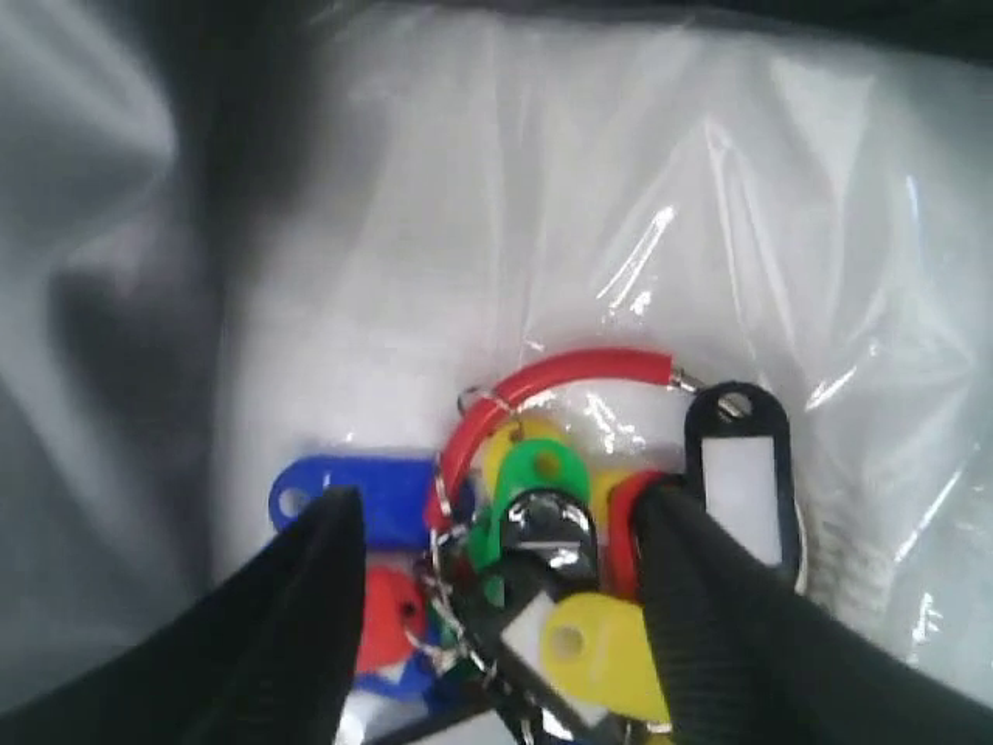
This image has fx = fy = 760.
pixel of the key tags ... <543, 498>
